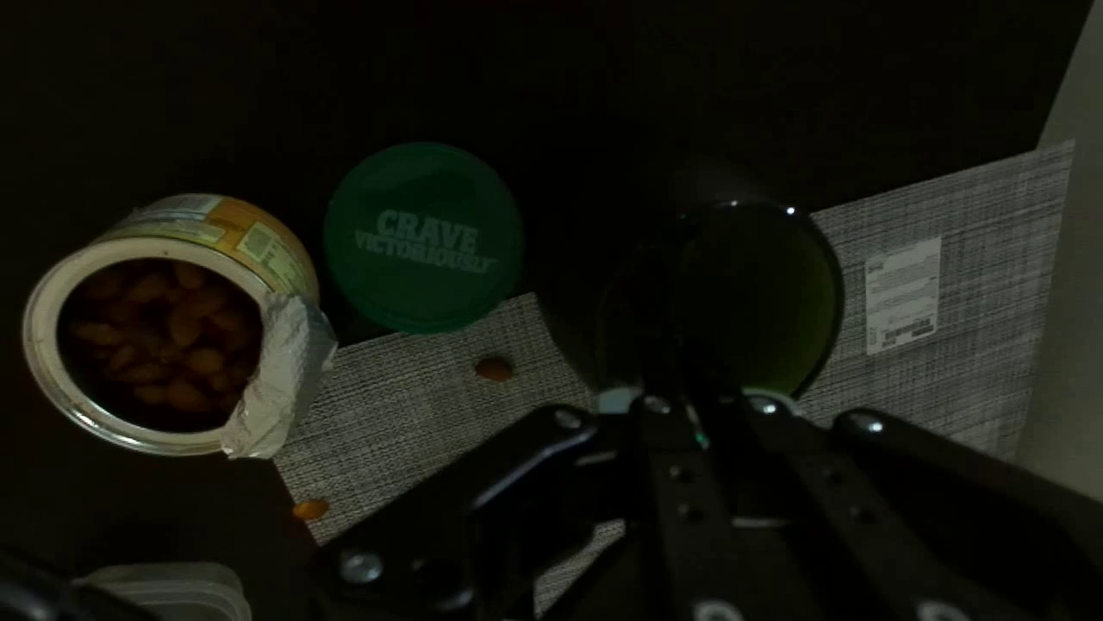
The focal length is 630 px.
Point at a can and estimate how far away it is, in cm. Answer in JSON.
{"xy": [158, 345], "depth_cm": 24.0}
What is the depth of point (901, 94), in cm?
30.2
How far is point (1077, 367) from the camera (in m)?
0.39
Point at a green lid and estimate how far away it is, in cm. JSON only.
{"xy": [422, 237], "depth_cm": 27.6}
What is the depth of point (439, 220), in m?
0.28
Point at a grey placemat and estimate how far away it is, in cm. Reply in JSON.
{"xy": [965, 259], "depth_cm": 34.9}
